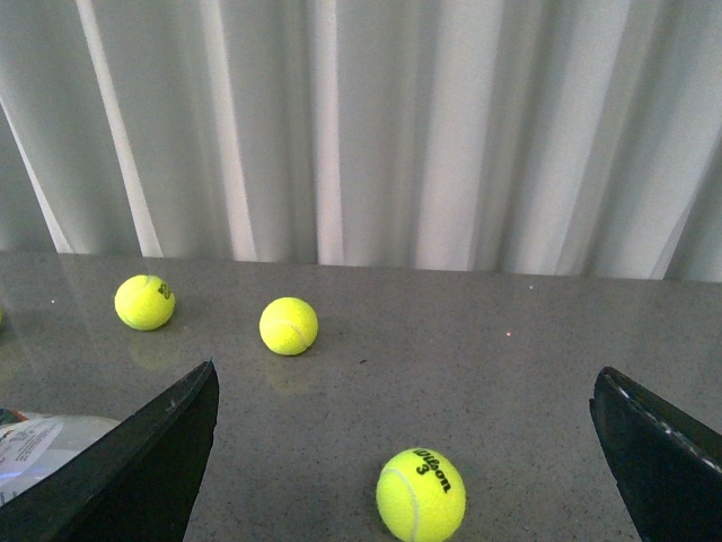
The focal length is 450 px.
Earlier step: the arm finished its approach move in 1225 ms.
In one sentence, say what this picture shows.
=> The picture shows tennis balls scattered on a dark surface in front of a light grey curtain, seen from between two black gripper fingers.
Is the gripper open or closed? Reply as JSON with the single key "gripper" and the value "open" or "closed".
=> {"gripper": "open"}
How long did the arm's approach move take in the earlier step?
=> 1225 ms
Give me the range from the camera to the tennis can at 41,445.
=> 32.4cm
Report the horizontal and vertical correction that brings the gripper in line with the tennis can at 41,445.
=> 24.2cm left, 19.9cm down
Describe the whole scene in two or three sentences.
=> Several yellow-green tennis balls are spread over a dark, speckled surface, with a clear container bearing a label partly visible at the lower left. A pale grey curtain hangs across the background. Two black gripper fingers reach in from the left and right sides.
